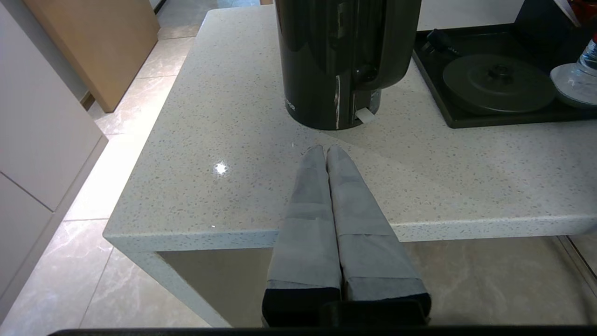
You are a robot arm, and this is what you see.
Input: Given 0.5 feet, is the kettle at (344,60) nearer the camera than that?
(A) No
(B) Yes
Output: (A)
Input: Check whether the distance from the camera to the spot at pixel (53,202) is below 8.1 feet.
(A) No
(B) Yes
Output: (B)
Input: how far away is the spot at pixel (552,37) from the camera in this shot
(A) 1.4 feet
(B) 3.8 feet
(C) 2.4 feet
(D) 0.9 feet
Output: (A)
